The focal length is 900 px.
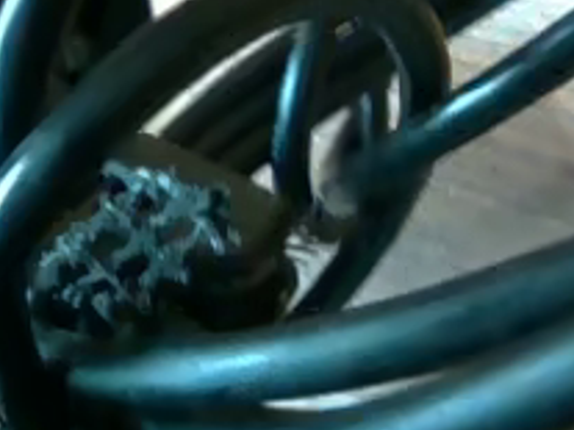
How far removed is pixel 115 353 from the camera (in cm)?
9.0

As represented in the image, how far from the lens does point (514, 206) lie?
0.231m

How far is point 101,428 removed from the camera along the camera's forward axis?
8.7 centimetres

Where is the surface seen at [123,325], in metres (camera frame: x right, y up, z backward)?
(-0.018, -0.012, -0.098)

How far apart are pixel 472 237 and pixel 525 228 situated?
13 mm

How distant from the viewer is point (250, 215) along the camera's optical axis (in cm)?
10.9

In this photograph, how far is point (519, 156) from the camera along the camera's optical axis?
23.0 cm

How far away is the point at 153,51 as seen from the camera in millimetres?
76

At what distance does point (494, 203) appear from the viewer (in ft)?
0.769

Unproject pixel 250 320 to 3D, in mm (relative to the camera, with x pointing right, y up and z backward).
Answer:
(-4, -12, -105)

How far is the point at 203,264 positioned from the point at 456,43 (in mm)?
153

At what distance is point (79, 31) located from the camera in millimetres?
191

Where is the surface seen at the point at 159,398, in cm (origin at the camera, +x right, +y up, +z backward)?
(-1.2, -1.7, -8.4)

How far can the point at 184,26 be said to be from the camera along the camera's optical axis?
0.254 feet
